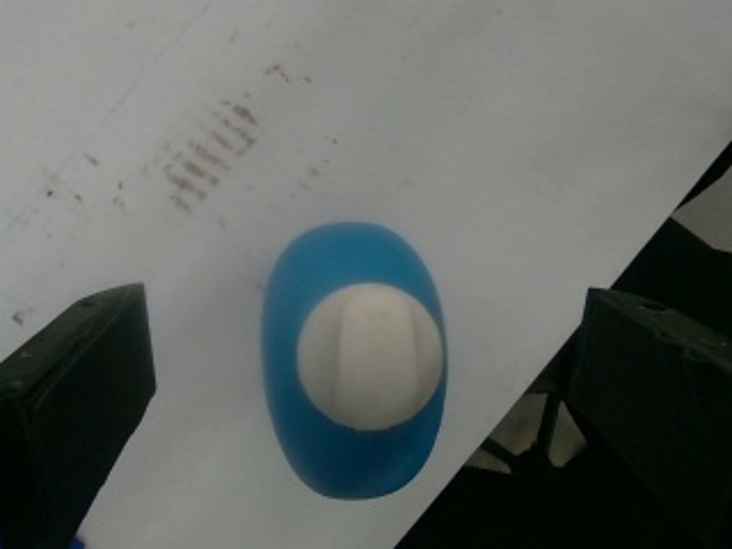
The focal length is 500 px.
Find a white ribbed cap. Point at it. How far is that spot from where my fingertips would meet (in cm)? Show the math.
Where the fingertips would meet: pixel (353, 307), depth ≈ 11.4 cm
White ribbed cap: pixel (371, 353), depth ≈ 10.2 cm
Forward = object depth - fingertip depth = 10.2 - 11.4 = -1.2 cm
Right of the fingertips ≈ 0.3 cm
Down from the fingertips ≈ 0.9 cm
Straight-line distance = sqrt(forward^2 + right^2 + down^2) = sqrt((-1.2)^2 + 0.3^2 + 0.9^2) = 1.5 cm
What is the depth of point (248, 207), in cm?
30.0
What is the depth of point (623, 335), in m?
0.082
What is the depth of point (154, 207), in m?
0.298
